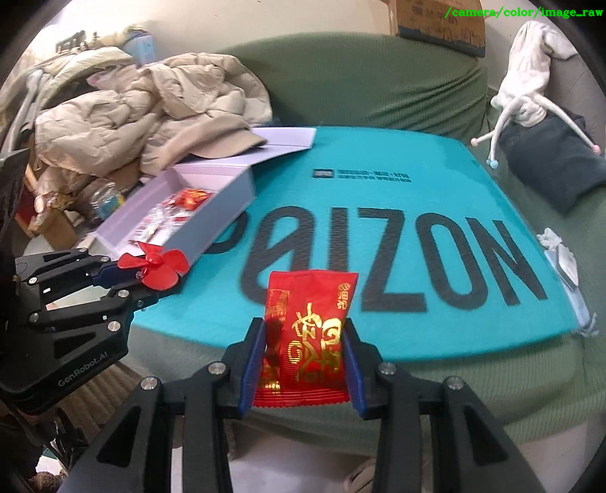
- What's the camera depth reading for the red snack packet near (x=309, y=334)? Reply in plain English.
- It's roughly 10.4cm from the lens.
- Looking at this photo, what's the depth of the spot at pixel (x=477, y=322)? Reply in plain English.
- That's 19.5cm.
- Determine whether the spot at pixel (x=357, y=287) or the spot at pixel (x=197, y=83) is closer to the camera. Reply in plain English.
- The spot at pixel (x=357, y=287) is the nearer one.
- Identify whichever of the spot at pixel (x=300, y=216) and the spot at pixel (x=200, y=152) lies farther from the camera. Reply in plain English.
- The spot at pixel (x=200, y=152) is the farther one.
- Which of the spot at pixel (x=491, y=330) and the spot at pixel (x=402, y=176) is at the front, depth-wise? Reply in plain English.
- the spot at pixel (x=491, y=330)
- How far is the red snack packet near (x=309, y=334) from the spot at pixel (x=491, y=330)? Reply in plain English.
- Somewhere around 22.4cm.
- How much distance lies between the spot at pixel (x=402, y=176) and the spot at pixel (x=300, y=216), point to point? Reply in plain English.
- It's about 22.4cm.
